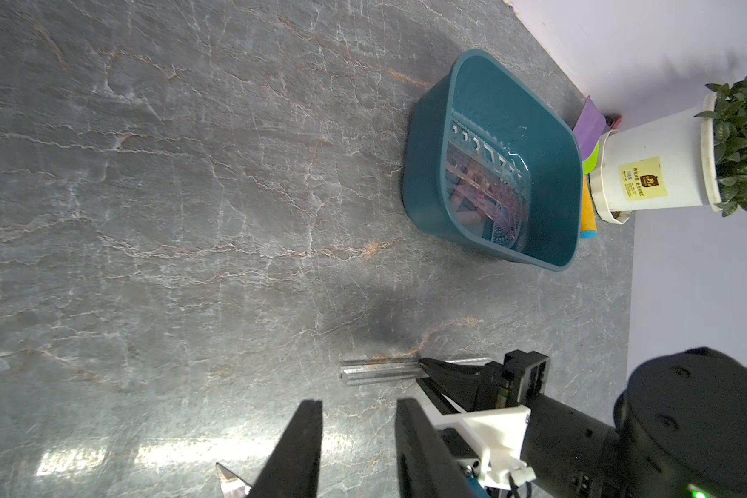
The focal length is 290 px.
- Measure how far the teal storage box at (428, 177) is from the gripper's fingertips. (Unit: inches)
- roughly 7.7 inches
